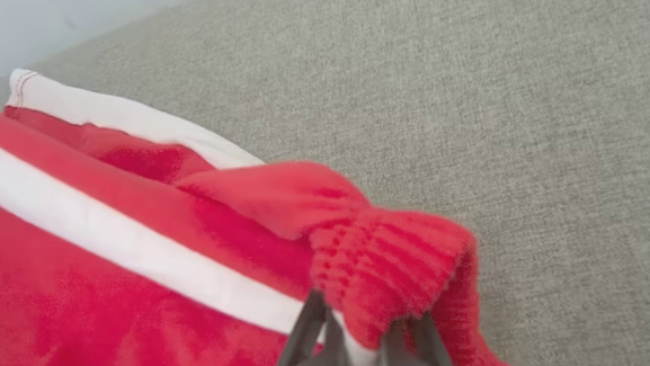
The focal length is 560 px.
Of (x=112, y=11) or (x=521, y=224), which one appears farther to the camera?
(x=112, y=11)

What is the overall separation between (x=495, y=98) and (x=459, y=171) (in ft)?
0.093

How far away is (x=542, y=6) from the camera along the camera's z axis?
7.28 inches

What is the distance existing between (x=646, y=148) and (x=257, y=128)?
0.424 ft

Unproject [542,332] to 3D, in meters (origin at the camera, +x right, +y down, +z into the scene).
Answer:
(0.051, 0.035, 0.124)

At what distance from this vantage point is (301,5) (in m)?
0.252

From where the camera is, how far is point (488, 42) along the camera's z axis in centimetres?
18.5

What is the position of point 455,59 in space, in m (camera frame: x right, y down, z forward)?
(0.044, -0.042, 0.186)

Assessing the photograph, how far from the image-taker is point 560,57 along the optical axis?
16.8cm

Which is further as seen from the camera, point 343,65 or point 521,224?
point 343,65

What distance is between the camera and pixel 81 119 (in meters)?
0.249

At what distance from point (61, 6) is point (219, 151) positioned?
386mm

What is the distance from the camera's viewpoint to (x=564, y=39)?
172mm

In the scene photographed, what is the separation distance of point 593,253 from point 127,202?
0.114 meters

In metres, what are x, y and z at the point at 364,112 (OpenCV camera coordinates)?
(0.014, -0.024, 0.190)

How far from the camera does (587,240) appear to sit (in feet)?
0.432

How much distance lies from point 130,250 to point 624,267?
0.386 feet

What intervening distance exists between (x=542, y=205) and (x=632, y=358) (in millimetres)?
45

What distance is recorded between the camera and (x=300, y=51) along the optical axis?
0.747 feet

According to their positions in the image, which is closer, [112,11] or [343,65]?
[343,65]

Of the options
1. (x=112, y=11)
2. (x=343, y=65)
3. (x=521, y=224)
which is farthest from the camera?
(x=112, y=11)

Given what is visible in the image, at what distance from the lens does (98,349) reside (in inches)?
5.97

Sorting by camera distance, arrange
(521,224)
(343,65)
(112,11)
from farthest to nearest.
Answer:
(112,11) → (343,65) → (521,224)
